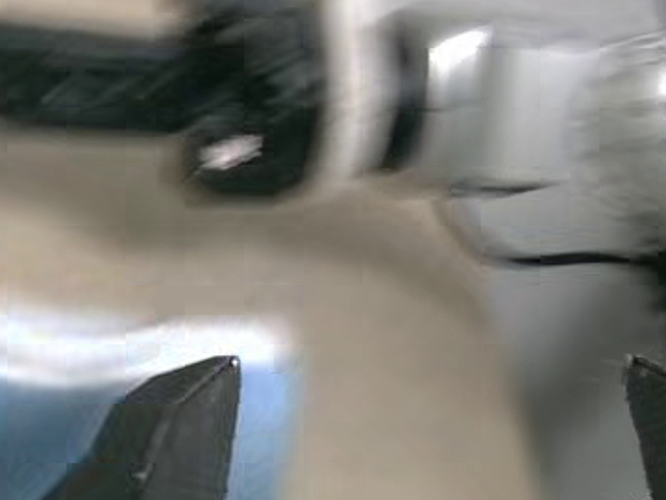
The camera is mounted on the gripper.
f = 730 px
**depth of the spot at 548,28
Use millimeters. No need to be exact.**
232 millimetres.

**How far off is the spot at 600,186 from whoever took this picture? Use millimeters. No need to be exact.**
248 millimetres.

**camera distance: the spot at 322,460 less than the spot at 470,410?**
Yes.

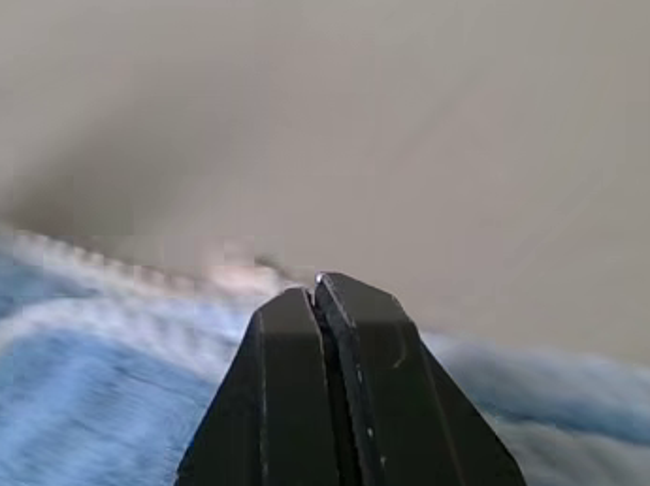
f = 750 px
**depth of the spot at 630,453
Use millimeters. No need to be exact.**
97 millimetres.

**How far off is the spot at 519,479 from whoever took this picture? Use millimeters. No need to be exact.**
65 millimetres.

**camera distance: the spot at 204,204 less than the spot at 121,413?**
No.

